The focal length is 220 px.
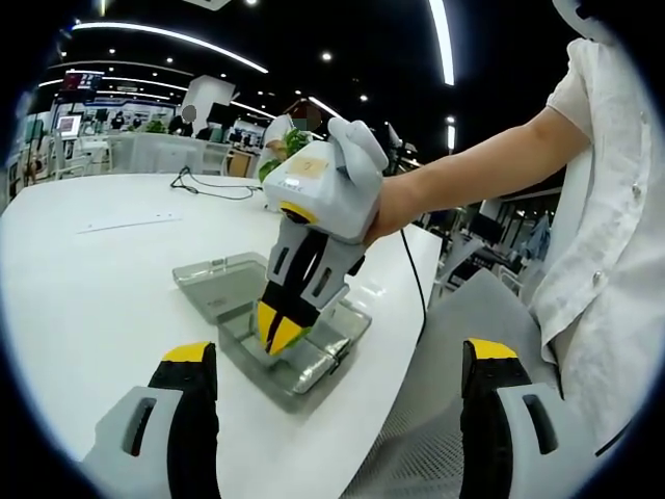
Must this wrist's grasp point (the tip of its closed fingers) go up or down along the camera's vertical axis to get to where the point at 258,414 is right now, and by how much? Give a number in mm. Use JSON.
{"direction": "down", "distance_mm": 94}

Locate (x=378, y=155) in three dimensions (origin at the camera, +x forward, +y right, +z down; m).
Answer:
(0.122, 0.025, -0.056)

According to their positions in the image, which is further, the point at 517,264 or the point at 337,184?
the point at 517,264

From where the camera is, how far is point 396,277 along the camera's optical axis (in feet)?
1.91

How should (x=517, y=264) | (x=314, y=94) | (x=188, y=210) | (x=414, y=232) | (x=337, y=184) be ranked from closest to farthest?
1. (x=337, y=184)
2. (x=188, y=210)
3. (x=414, y=232)
4. (x=517, y=264)
5. (x=314, y=94)

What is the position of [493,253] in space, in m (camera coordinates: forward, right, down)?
(2.405, 2.093, 0.063)

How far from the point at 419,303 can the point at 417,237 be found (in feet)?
2.89

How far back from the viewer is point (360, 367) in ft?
0.82

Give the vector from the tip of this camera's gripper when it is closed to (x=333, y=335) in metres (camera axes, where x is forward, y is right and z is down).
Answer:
(0.175, -0.009, 0.063)

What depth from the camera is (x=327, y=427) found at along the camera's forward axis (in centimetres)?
15.9

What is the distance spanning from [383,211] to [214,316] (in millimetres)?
204

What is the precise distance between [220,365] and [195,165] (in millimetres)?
1225

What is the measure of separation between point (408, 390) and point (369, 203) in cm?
24.6

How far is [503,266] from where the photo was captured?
7.203ft

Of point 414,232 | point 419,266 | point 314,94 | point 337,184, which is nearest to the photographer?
point 337,184

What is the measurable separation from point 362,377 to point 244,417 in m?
0.15

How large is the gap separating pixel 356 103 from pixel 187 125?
3601 mm

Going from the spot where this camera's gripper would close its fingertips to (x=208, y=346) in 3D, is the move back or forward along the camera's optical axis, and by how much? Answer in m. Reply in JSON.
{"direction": "back", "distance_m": 0.031}

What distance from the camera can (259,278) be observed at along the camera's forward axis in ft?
1.05

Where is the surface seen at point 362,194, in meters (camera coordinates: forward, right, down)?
(0.140, 0.016, -0.035)

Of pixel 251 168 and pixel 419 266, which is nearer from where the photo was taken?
pixel 419 266

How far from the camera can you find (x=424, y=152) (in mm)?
4833

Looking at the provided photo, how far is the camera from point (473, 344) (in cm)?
8.6

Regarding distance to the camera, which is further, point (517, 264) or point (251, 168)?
point (251, 168)

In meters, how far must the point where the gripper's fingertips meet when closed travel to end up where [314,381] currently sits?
0.08

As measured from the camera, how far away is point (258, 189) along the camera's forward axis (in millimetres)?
1014

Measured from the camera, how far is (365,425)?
17.0 cm
